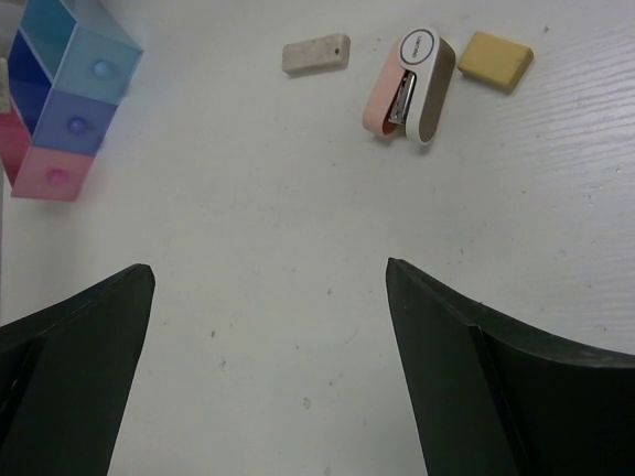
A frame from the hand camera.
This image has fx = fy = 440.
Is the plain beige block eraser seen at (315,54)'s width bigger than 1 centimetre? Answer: Yep
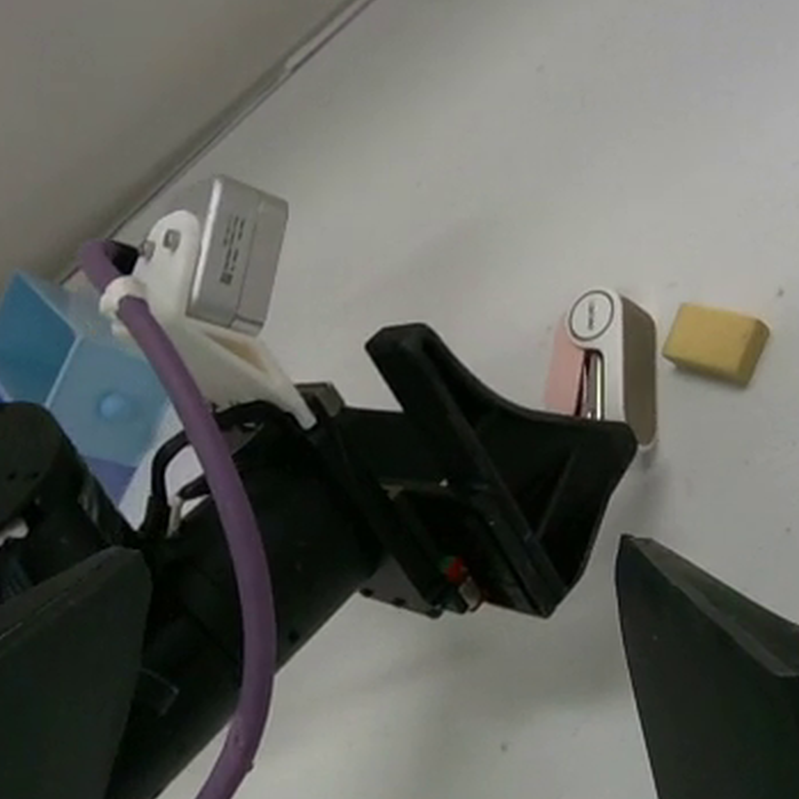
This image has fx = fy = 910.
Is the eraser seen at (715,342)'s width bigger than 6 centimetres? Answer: Nope
